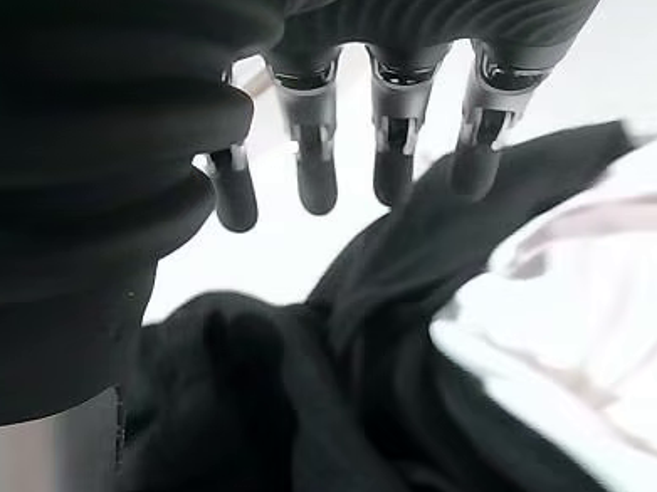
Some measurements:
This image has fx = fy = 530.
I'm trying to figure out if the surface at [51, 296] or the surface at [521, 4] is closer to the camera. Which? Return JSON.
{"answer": "surface at [51, 296]"}
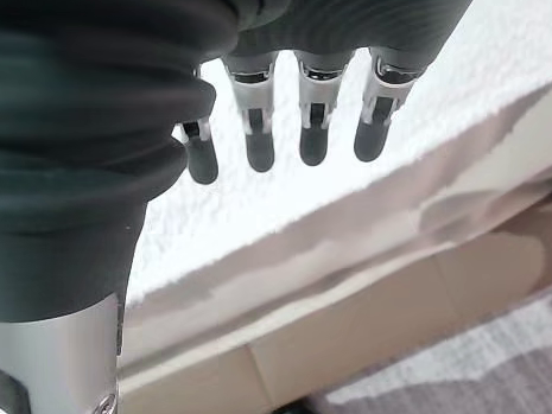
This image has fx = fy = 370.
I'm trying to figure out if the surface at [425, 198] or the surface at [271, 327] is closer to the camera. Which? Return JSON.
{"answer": "surface at [425, 198]"}
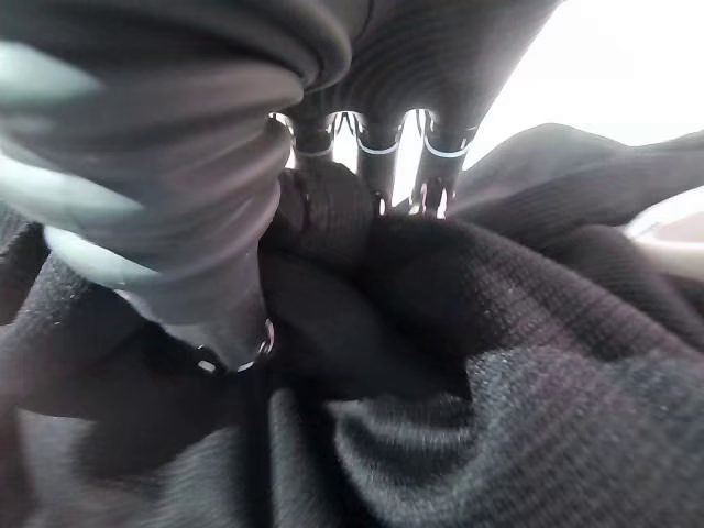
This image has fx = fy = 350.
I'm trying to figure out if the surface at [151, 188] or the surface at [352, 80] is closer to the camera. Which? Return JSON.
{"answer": "surface at [151, 188]"}
